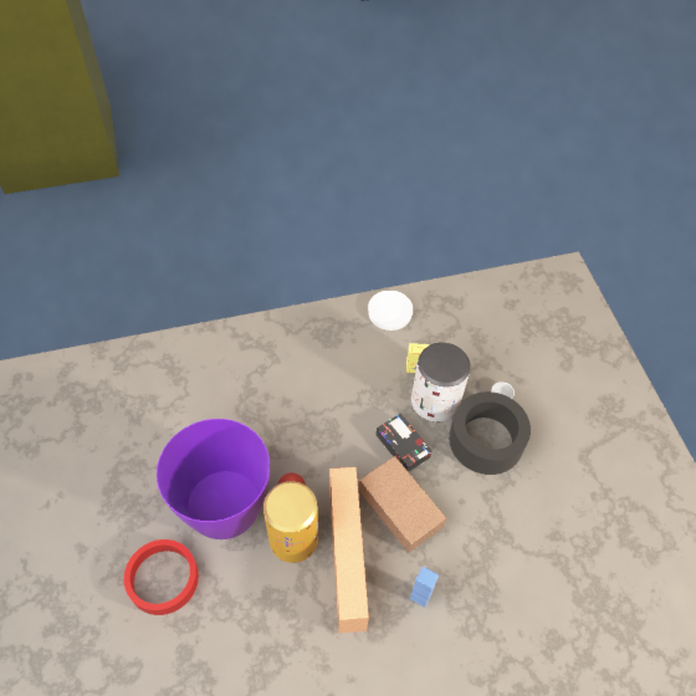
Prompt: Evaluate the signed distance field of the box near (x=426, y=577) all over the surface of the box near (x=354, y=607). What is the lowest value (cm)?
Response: 6.0

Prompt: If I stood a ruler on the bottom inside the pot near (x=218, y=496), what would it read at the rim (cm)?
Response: 11.6

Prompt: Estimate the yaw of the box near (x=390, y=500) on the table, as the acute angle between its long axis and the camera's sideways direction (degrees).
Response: 54

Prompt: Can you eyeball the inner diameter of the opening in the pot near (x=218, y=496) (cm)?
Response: 13.9

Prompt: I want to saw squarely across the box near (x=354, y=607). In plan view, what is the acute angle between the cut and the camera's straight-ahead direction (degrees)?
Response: 86

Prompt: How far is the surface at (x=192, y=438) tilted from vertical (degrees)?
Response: 8

